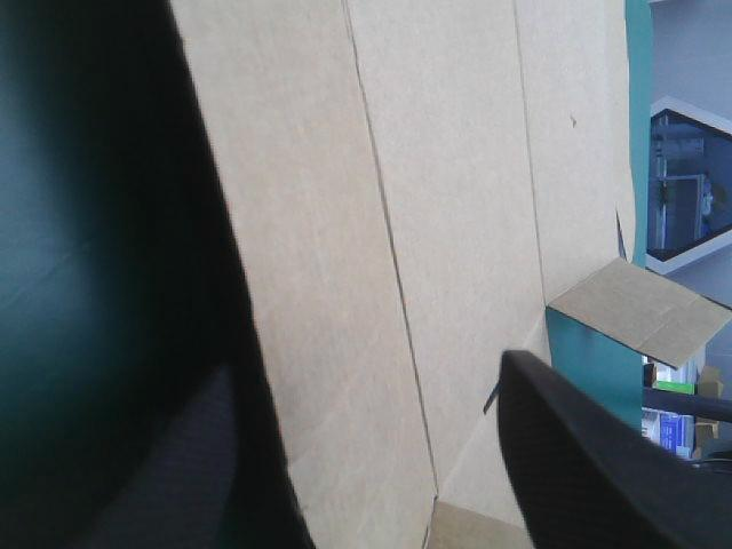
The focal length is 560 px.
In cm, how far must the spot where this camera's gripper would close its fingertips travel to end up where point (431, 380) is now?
12.0

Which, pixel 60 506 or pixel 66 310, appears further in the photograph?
pixel 66 310

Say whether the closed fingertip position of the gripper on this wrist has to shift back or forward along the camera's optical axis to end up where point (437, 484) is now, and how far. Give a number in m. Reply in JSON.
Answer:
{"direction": "forward", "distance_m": 0.120}

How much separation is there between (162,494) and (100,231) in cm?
5.7

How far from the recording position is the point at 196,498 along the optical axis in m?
0.095

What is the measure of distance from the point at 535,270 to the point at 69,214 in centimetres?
29.9

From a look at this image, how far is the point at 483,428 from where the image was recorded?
0.286 meters

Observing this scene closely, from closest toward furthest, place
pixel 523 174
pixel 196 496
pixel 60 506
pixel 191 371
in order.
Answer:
1. pixel 60 506
2. pixel 196 496
3. pixel 191 371
4. pixel 523 174

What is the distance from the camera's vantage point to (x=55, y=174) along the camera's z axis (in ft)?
0.353

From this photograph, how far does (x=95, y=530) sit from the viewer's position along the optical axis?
0.063 m

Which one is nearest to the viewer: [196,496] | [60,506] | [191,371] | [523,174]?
[60,506]

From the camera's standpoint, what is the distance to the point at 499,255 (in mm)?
303

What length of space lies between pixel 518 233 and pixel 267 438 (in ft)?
0.739

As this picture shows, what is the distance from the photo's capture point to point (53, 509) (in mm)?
68

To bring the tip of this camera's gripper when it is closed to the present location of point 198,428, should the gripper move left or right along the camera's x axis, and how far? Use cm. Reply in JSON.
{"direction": "left", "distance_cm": 2.9}

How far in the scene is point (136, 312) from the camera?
122 mm

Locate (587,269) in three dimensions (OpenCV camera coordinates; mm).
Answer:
(184, 19, 462)

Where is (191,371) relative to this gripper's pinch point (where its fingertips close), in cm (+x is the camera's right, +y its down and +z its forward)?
(-4.1, -0.2, 1.4)

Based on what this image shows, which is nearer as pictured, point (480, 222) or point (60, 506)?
point (60, 506)

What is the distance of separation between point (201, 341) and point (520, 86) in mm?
255

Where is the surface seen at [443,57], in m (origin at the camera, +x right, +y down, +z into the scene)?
(0.035, -0.080, 0.241)

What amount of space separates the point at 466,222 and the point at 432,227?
0.120 ft

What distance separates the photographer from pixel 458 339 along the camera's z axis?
0.260 metres

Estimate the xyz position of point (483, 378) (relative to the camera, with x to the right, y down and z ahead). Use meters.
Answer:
(0.062, 0.067, 0.287)

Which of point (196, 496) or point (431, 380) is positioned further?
point (431, 380)

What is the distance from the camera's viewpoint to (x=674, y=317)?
37.5cm

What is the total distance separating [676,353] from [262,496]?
285 millimetres
